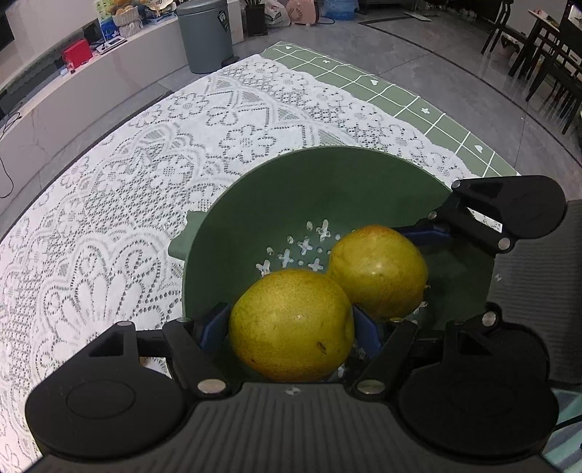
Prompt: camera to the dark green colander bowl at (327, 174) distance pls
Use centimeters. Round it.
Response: 20

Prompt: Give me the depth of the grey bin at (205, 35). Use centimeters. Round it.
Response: 96

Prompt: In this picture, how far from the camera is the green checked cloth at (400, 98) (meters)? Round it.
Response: 0.36

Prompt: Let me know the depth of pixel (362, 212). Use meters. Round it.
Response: 0.22

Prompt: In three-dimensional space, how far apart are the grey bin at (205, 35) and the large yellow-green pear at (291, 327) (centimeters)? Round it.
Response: 139

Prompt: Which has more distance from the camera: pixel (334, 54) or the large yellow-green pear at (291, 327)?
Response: pixel (334, 54)

